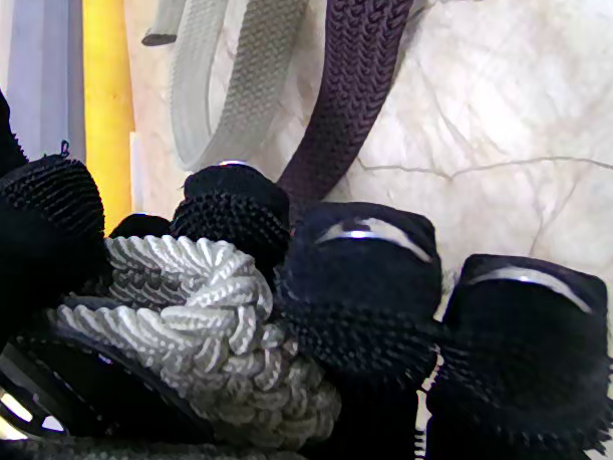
Question: camera to the point at (333, 18) distance pls
Answer in mm.
Answer: The point at (333, 18) sits about 216mm away.

Question: What's the distance from my viewpoint to the point at (139, 319)? Answer in mm.
Answer: It's about 76mm away.

Question: Checking: how far is the pale braided belt located at (196, 326) from my camera right now? Answer in mm.
Answer: Its depth is about 76mm.

Question: Depth of the point at (595, 11) from the viewer? Answer in mm.
Answer: 166mm.

Question: the point at (589, 196) or the point at (12, 216) nearer to camera
Answer: The point at (12, 216) is closer.

